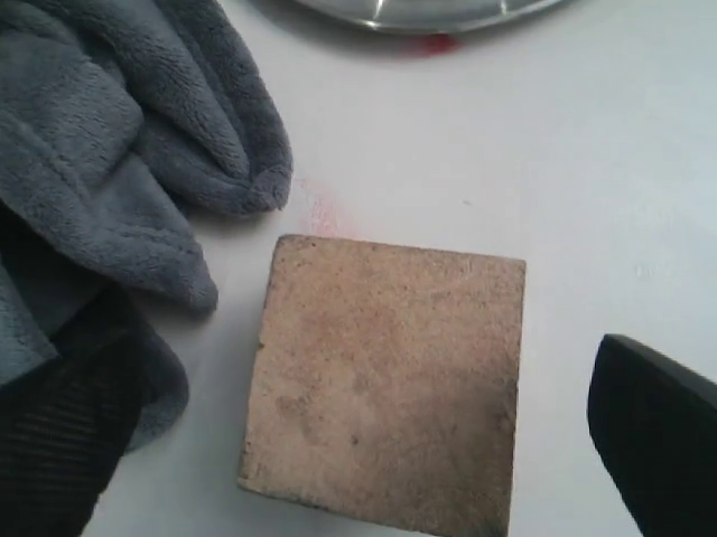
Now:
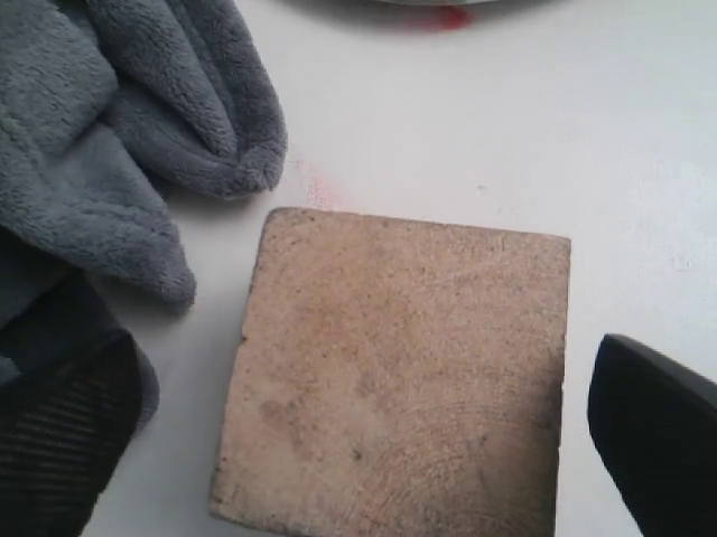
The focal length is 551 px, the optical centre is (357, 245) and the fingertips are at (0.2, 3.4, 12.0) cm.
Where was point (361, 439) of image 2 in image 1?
[358, 427]
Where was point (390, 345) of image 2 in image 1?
[379, 350]
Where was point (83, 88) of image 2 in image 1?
[116, 128]
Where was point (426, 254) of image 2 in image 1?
[408, 274]
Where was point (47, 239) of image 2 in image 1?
[95, 261]
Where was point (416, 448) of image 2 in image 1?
[401, 434]
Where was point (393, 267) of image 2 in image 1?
[381, 286]
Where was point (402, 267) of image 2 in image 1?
[389, 286]
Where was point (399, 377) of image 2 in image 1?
[387, 377]
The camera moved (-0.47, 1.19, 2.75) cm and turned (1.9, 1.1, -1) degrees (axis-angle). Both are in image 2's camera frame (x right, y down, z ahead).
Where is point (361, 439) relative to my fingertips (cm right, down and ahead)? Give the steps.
In image 1: (358, 427)
Lens distortion: small
Corrected for the turn = (358, 427) rotated by (-1.9, -1.1, 1) degrees = (344, 447)
Parallax in x = 344 − 361 = -17 px
Pixels from centre = 344 − 357 = -13 px
Depth = (focal length × move right − pixels from centre × move ahead) ÷ parallax = (551 × (-0.47) − (-13) × 2.75) ÷ (-17) = (-258.97 − (-35.75)) ÷ (-17) = -223.22 ÷ (-17) = 13.1 cm
Right of the camera = (x − centre x) × depth ÷ focal length = (361 − 357) × 13.1 ÷ 551 = 0.1 cm
Down from the camera = (y − centre y) × depth ÷ focal length = (439 − 245) × 13.1 ÷ 551 = 4.6 cm
Offset = (right, down, depth) − fingertips = (0.1, 4.6, 13.1) − (0.2, 3.4, 12.0) = (-0.1, 1.2, 1.1) cm
If I closed now, would that point be between the fingertips? maybe
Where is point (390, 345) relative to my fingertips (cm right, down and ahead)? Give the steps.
In image 1: (379, 350)
Lens distortion: small
Corrected for the turn = (379, 350) rotated by (-1.9, -1.1, 1) degrees = (367, 369)
Parallax in y = 369 − 345 = 24 px
Pixels from centre = 369 − 245 = 124 px
Depth = (focal length × move down − pixels from centre × move ahead) ÷ parallax = (551 × 1.19 − 124 × 2.75) ÷ 24 = (655.69 − 341) ÷ 24 = 314.69 ÷ 24 = 13.1 cm
Right of the camera = (x − centre x) × depth ÷ focal length = (390 − 357) × 13.1 ÷ 551 = 0.8 cm
Down from the camera = (y − centre y) × depth ÷ focal length = (345 − 245) × 13.1 ÷ 551 = 2.4 cm
Offset = (right, down, depth) − fingertips = (0.8, 2.4, 13.1) − (0.2, 3.4, 12.0) = (0.6, -1.0, 1.1) cm
If I closed now, would that point be between the fingertips? maybe
